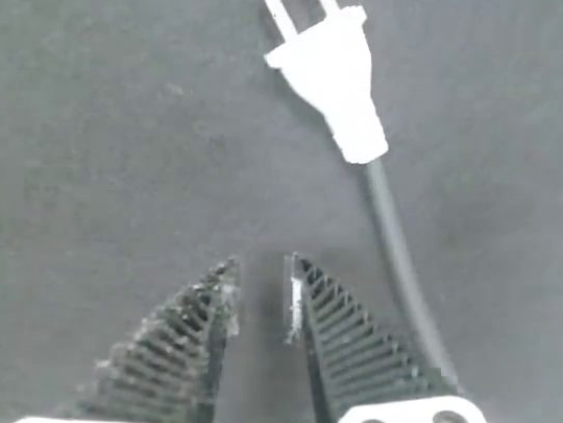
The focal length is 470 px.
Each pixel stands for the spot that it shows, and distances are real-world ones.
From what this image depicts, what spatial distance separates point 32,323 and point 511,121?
0.158 metres

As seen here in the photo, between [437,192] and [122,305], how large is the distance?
104 millimetres

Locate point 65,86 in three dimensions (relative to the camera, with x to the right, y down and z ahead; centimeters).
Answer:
(-5.6, -3.2, 12.3)

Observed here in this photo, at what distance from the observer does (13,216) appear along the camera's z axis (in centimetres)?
12.6

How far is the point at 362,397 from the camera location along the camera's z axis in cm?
8.4

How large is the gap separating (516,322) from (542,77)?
3.37 inches

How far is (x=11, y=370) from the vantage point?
0.134 meters

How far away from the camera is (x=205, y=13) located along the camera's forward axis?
12.7 cm

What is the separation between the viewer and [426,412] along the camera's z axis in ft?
0.254

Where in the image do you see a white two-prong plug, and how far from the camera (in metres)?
[326, 66], 0.126 metres

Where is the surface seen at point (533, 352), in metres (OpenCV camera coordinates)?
(0.094, 0.053, 0.178)

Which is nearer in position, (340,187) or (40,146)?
(40,146)

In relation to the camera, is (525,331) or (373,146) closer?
(373,146)

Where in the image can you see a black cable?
(401,249)

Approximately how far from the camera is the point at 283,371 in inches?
6.08

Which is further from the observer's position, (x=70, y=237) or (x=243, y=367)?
(x=243, y=367)

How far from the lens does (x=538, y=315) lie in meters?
0.174

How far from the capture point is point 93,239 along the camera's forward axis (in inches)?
5.20

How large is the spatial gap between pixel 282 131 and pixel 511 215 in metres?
0.086
